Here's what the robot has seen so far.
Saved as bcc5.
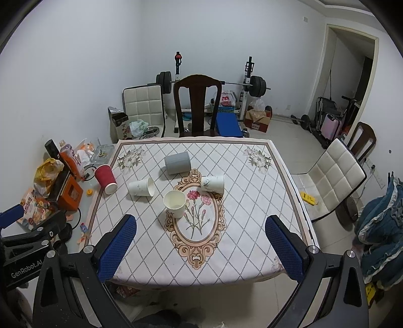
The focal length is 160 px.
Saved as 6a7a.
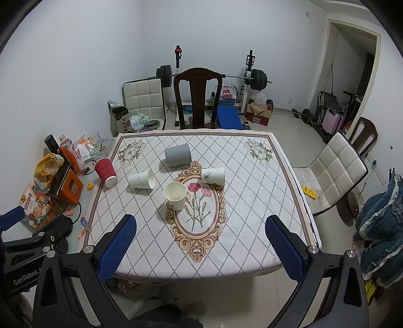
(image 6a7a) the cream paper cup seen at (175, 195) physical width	69 millimetres.
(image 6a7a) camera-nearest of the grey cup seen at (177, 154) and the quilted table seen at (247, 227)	The quilted table.
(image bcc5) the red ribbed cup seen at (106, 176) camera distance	556 millimetres.
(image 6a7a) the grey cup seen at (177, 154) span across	101 millimetres.
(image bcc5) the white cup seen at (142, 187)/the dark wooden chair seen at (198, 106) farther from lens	The dark wooden chair.
